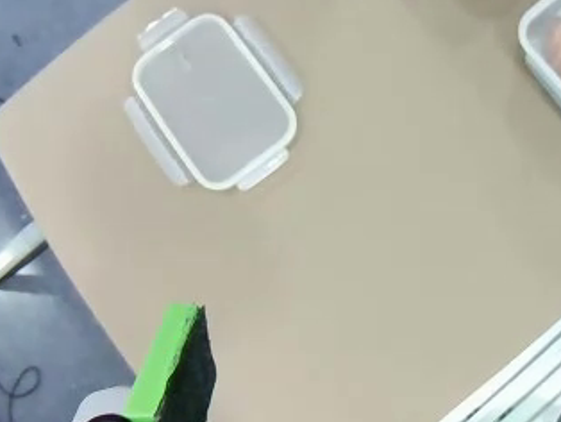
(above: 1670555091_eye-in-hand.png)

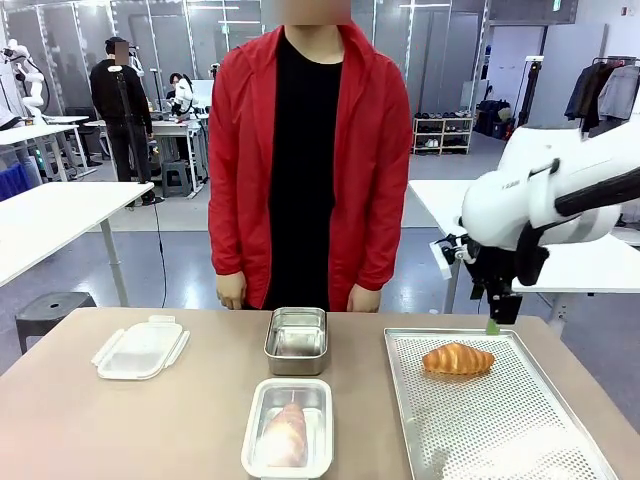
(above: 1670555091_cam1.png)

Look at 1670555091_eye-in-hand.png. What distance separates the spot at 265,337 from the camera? 0.687 m from the camera.
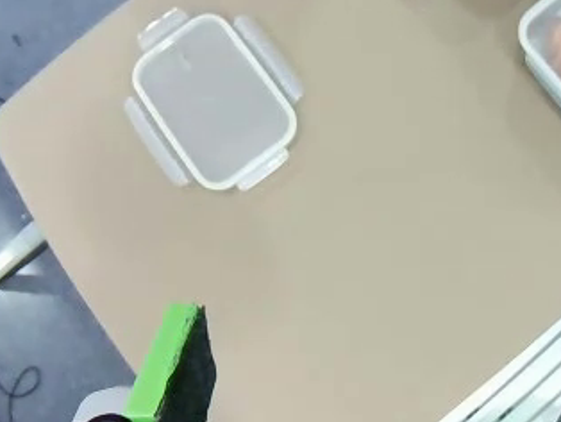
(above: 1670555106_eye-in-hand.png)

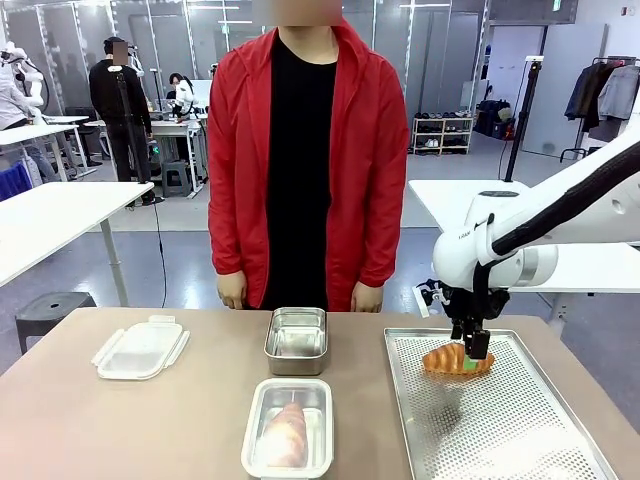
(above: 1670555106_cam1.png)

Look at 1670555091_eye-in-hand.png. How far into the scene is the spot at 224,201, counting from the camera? The spot at 224,201 sits about 0.706 m away.
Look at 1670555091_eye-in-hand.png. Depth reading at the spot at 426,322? I'd estimate 0.663 m.
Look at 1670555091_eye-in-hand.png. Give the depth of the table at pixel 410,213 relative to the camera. It's roughly 0.676 m from the lens.
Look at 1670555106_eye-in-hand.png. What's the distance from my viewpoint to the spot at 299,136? It's 0.700 m away.
